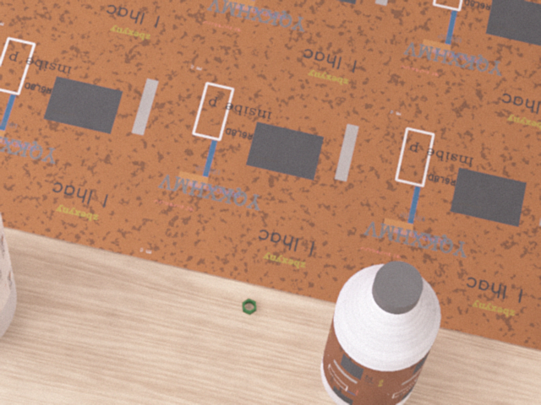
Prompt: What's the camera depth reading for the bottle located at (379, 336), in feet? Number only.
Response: 3.6

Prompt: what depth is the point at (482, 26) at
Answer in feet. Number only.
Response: 7.1

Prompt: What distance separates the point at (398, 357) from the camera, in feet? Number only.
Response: 3.6

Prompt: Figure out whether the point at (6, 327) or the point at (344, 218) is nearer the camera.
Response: point at (6, 327)

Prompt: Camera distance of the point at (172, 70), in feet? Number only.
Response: 7.0

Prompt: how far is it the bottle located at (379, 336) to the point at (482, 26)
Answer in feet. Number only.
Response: 3.8

